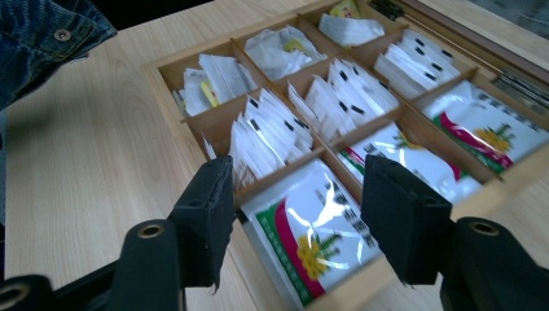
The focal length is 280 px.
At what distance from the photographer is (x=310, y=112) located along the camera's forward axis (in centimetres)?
19.8

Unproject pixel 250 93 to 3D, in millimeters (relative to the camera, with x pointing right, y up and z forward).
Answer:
(-17, 44, 204)

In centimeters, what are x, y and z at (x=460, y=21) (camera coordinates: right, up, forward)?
(24.8, 17.8, 37.2)

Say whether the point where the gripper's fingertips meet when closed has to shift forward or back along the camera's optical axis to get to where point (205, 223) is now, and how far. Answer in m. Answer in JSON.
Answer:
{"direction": "back", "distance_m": 0.046}

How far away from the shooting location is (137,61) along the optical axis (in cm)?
35.4

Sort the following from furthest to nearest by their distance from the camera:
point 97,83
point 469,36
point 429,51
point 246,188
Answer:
point 97,83, point 429,51, point 469,36, point 246,188

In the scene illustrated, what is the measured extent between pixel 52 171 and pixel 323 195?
0.857 feet

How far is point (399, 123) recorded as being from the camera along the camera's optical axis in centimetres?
19.9

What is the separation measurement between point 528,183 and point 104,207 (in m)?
0.30

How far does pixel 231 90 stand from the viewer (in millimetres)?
221

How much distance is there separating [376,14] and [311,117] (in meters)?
0.14

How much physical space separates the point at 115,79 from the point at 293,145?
270 mm

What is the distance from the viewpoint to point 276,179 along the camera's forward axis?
169mm

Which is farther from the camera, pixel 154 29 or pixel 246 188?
pixel 154 29

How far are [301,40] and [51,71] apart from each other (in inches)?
8.35

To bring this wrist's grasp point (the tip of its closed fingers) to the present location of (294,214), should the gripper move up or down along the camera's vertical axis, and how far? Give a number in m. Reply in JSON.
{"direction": "down", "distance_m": 0.027}

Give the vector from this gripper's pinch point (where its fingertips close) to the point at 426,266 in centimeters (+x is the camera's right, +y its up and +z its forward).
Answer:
(3.0, -2.1, -4.2)

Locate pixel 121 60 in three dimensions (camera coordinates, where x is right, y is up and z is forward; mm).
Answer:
(-196, 121, 358)

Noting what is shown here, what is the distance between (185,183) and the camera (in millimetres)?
250

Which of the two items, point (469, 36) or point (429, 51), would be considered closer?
point (469, 36)

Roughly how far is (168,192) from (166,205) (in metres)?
0.01

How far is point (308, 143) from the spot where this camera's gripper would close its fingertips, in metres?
0.07

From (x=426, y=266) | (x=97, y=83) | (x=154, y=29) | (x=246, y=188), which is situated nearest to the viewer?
(x=426, y=266)

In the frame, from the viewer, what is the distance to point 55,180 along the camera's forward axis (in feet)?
0.85

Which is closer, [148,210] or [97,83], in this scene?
[148,210]

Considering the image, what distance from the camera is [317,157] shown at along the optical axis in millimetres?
176

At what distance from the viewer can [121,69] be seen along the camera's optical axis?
0.35 meters
